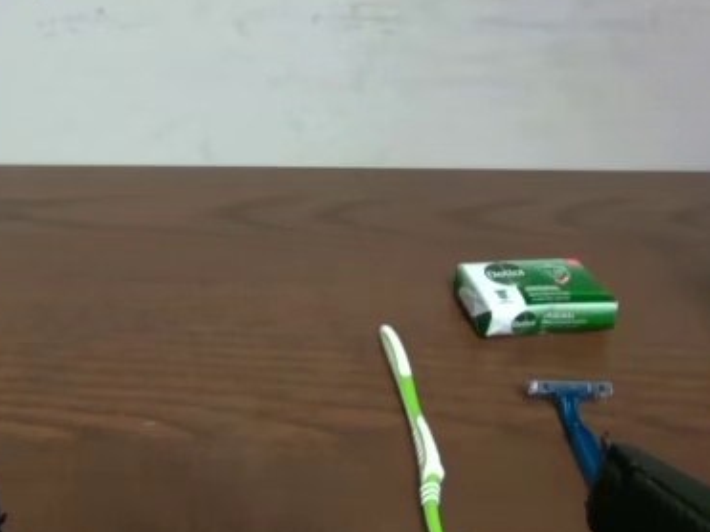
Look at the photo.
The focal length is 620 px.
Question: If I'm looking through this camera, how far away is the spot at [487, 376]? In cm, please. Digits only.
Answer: 37.5

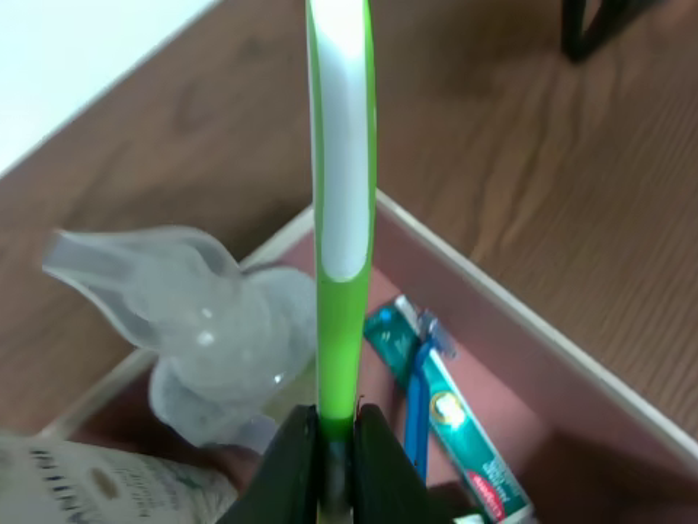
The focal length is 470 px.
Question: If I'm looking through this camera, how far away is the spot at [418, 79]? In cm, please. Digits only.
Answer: 37.3

